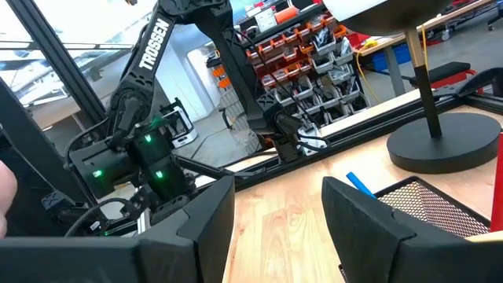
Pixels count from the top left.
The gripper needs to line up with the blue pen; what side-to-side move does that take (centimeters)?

8.4 cm right

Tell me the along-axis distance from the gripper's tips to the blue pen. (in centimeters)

11.9 cm

